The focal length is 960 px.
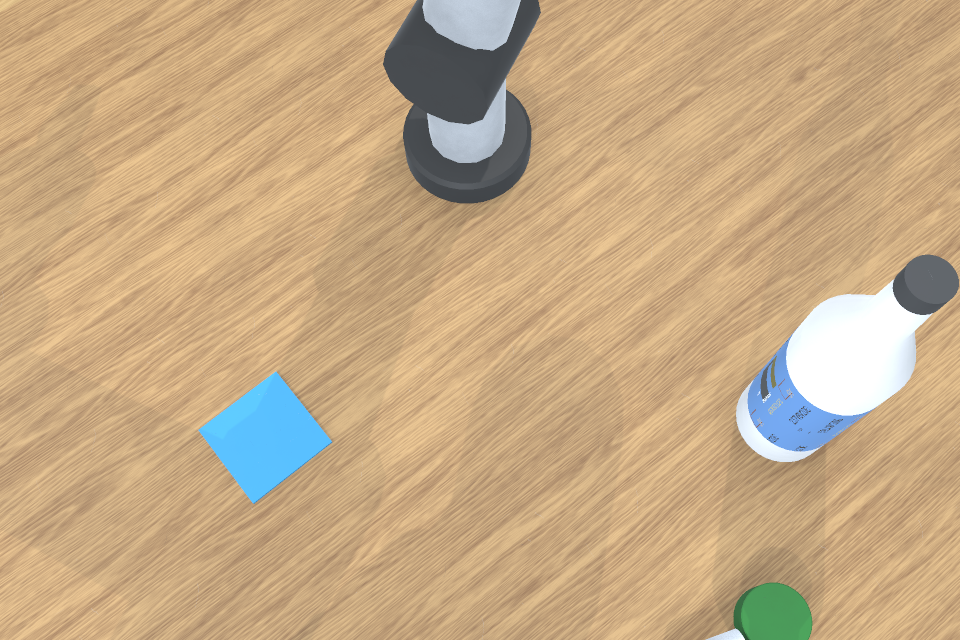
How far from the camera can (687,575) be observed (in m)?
0.774

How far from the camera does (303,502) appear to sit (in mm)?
799

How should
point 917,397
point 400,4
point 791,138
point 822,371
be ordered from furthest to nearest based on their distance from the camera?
point 400,4
point 791,138
point 917,397
point 822,371

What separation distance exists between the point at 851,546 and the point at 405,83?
0.517 metres

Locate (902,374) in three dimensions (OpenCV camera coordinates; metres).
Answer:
(0.273, 0.035, 0.622)

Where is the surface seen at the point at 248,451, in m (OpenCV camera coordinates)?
(-0.195, 0.111, 0.812)

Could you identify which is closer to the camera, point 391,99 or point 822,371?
point 822,371

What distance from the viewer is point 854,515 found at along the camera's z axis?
2.589 ft

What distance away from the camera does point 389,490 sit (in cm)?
80.1

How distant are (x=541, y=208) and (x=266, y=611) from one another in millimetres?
424

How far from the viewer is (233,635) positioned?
762mm

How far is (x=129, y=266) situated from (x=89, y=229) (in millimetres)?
56

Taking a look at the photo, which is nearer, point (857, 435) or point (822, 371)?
point (822, 371)

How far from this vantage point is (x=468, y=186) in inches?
34.02

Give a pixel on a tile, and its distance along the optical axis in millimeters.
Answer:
(265, 437), 816 millimeters

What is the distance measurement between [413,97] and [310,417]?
0.924 ft

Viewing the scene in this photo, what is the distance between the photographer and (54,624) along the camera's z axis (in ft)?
2.516

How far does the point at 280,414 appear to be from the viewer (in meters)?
0.823
